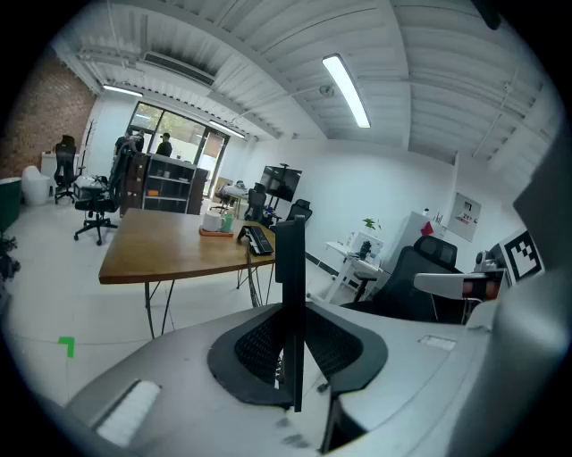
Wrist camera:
which is nearer, the black handset at x=260, y=239 or point x=355, y=215
=> The black handset at x=260, y=239
Estimate how far from the lens point x=392, y=260 is.
=> Approx. 1.34 m
how far apart the black handset at x=260, y=239 and point x=177, y=132
=> Approx. 4.87 m
Report the depth value at point x=312, y=284.
=> Approx. 1.87 m
What's the range from the camera to point x=367, y=230?
=> Approx. 2.00 m
Point x=312, y=284 is how far from point x=301, y=186?
=> Approx. 2.02 m
Estimate how far from the lens point x=177, y=132 is.
=> Approx. 2.83 m
Estimate depth: point x=301, y=186.
=> Approx. 2.86 m
